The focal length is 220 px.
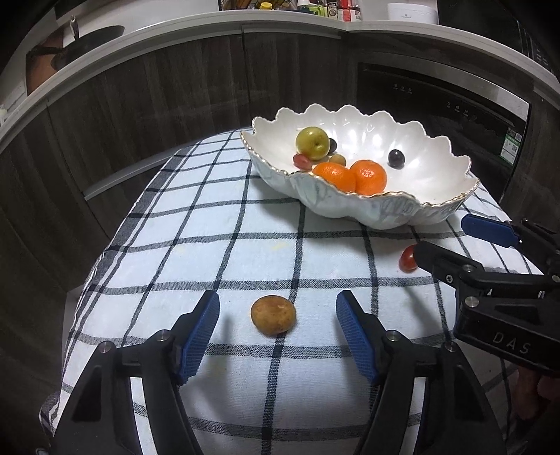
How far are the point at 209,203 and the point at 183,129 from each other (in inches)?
17.13

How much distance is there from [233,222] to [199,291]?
0.082 meters

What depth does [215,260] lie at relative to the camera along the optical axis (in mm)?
180

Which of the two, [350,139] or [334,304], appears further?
[350,139]

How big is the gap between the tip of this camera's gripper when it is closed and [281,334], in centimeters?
2.9

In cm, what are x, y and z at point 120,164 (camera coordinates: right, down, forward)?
(-45.8, -21.5, 48.0)

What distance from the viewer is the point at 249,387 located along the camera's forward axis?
4.16 inches

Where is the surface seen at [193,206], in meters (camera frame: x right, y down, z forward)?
(-0.099, -0.037, 0.236)

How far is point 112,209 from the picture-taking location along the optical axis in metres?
0.540

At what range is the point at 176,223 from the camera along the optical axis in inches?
8.53

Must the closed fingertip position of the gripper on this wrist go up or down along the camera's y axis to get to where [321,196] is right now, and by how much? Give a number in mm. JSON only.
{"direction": "up", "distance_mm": 65}

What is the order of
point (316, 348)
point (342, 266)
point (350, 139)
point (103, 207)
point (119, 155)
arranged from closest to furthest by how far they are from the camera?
point (316, 348), point (342, 266), point (350, 139), point (119, 155), point (103, 207)

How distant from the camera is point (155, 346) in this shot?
0.066 m

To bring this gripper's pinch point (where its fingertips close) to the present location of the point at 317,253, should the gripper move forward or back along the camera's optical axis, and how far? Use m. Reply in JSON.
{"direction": "forward", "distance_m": 0.051}

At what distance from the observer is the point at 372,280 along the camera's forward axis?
0.157 meters

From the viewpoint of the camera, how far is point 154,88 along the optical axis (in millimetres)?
398

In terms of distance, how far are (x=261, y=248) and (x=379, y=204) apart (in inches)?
4.11

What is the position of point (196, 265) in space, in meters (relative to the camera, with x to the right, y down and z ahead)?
(-0.071, 0.024, 0.176)

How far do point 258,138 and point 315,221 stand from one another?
131 mm

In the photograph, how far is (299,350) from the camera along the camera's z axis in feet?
0.403

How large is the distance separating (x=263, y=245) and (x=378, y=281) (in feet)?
0.335

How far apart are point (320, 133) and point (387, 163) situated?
0.115 metres

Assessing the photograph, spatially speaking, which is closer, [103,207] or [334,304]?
[334,304]

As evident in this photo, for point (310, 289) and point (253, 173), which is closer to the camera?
point (310, 289)

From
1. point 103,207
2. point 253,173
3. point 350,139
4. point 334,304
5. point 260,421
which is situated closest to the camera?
point 260,421

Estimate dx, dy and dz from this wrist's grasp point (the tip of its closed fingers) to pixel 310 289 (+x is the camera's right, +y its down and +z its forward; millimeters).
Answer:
(25, 4, 25)

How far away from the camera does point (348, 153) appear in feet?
1.006
